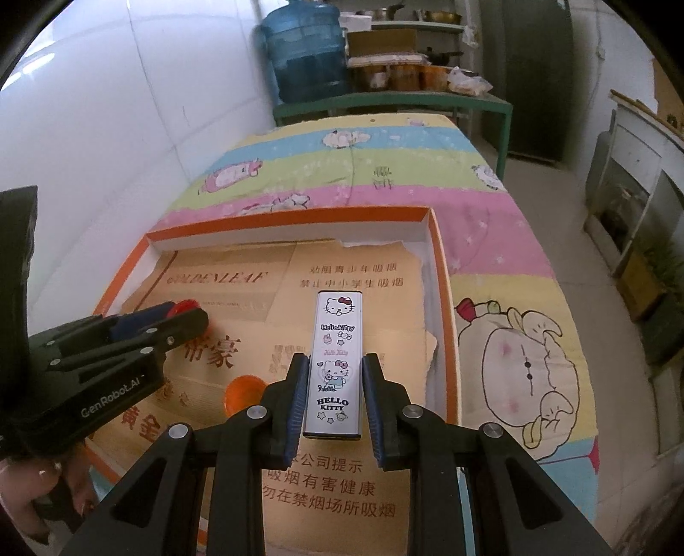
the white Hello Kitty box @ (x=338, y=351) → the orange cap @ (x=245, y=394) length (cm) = 5.9
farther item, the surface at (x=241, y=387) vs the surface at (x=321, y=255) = surface at (x=321, y=255)
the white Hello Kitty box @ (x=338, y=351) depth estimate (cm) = 12.1
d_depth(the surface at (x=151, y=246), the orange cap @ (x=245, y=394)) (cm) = 11.8
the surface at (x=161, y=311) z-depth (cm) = 16.3
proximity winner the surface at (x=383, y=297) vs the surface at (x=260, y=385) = surface at (x=260, y=385)
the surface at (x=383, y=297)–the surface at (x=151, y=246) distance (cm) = 26.4
